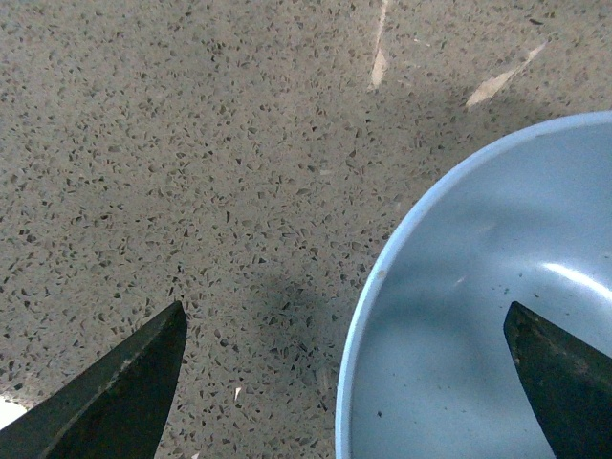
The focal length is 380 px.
**Am I, at my fingertips, closer than 0.09 m to the blue bowl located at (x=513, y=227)? Answer yes or no.**
Yes.

